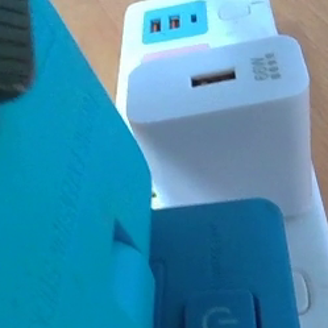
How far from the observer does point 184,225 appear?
4.07 inches

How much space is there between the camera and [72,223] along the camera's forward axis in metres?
0.061

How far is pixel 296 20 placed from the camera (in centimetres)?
31.0

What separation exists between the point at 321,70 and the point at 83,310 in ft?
0.788

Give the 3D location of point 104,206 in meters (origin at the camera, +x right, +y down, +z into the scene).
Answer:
(-0.008, 0.006, 0.070)

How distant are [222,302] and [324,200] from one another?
5.51 inches

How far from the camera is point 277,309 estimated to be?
0.280 feet

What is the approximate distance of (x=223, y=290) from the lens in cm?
8.7

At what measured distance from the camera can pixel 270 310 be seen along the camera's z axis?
8.6 centimetres

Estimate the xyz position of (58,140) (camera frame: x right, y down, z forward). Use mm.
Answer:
(-13, -3, 64)

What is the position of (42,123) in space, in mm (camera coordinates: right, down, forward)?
(-14, -5, 62)

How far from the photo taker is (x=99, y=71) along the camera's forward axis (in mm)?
316

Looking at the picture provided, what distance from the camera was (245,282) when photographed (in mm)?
91

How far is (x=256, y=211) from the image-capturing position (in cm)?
10.8

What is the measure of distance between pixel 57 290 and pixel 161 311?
0.111ft
